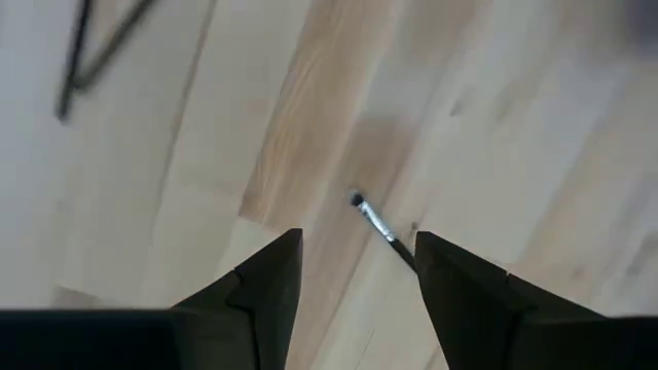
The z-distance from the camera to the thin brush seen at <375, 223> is 205mm.
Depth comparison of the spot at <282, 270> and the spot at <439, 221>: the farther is the spot at <439, 221>.
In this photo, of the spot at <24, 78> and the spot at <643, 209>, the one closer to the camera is the spot at <24, 78>.
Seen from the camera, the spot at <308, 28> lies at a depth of 174mm.
